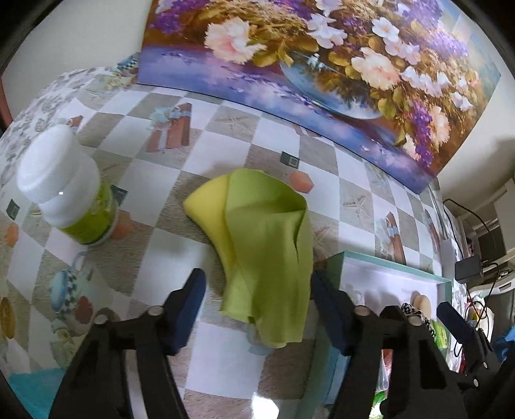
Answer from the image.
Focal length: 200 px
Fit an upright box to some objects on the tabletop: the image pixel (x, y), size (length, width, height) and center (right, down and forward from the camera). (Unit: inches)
- green cloth: [259, 227], [5.3, 3.2, 2.3], [0.0, 1.3, 5.8] in

